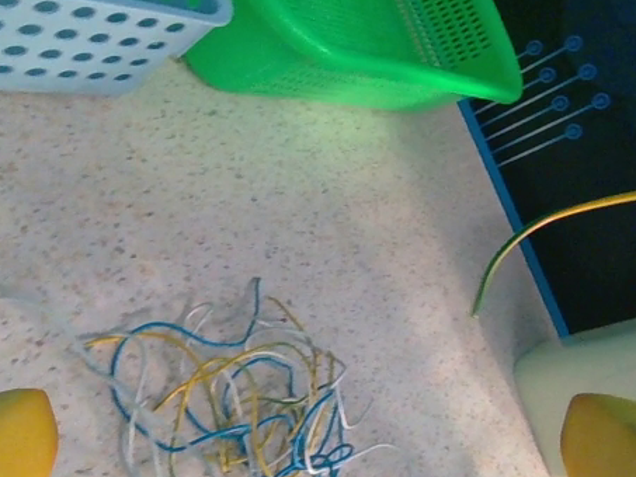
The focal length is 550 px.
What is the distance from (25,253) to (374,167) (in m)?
0.30

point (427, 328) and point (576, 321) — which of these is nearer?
point (427, 328)

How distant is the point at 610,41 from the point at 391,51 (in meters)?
0.25

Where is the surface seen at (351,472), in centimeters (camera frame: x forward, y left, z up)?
(32.3, -1.9, -13.6)

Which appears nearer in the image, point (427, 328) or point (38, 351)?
point (38, 351)

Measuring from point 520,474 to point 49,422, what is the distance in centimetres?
45.2

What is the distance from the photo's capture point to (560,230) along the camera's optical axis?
0.66 m

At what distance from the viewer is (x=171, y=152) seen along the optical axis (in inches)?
12.07

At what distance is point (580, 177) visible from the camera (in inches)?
25.22

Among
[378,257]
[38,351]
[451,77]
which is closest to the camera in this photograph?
[38,351]

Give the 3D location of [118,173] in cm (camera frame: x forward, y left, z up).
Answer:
(27.6, 10.2, 3.4)

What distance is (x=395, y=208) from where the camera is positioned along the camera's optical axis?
1.518ft

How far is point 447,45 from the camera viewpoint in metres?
0.56

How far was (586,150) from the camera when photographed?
0.63 metres

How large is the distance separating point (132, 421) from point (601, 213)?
0.58m

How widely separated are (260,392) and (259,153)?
154 mm

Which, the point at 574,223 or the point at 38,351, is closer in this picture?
the point at 38,351

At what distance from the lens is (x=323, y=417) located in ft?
1.06

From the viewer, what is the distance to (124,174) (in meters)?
0.28

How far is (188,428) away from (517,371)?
0.35 metres

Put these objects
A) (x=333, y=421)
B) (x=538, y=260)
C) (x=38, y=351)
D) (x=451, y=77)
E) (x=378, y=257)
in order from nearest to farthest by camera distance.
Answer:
(x=38, y=351) → (x=333, y=421) → (x=451, y=77) → (x=378, y=257) → (x=538, y=260)

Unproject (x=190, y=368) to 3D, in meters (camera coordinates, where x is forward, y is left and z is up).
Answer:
(0.268, 0.063, -0.064)

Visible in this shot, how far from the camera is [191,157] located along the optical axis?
0.32 metres
